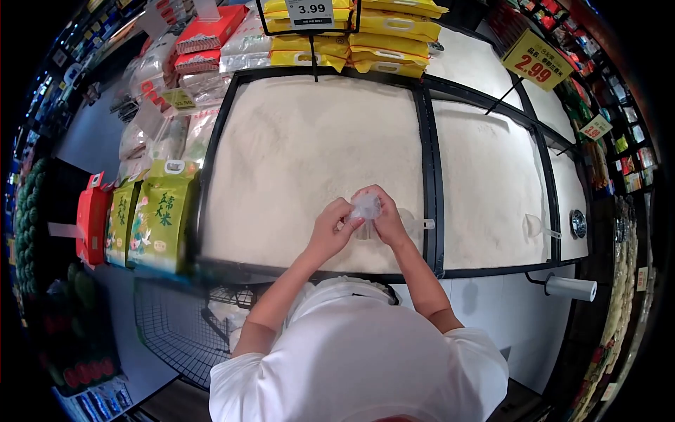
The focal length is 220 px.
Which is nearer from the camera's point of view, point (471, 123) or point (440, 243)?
point (440, 243)

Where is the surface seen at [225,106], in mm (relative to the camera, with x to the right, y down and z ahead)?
(-451, -458, 713)

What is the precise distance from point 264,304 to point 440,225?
1.845ft

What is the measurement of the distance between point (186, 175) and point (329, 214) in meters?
0.596

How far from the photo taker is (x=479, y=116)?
778 mm

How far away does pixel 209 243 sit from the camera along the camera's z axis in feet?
2.086

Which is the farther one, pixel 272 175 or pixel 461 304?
pixel 461 304

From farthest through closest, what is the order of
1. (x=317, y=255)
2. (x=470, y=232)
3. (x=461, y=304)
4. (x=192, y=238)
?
(x=461, y=304)
(x=470, y=232)
(x=192, y=238)
(x=317, y=255)

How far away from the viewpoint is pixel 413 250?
420mm

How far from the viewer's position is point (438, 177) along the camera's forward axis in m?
0.668

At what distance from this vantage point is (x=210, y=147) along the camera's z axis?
669 mm

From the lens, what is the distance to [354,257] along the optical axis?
0.654 metres

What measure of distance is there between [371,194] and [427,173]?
38.4 centimetres

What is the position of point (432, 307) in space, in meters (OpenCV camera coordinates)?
(0.205, 0.188, 0.402)

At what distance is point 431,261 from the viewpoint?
63.0 cm

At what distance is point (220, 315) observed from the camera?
976 mm

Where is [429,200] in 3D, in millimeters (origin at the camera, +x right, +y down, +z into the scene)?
(306, -61, 658)

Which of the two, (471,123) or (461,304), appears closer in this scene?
(471,123)

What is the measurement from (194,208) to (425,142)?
83.5 cm

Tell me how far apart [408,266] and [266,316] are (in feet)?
0.983

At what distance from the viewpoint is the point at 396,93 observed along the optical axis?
76.7cm

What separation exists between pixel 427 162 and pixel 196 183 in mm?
800

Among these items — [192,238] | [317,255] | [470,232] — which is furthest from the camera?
[470,232]
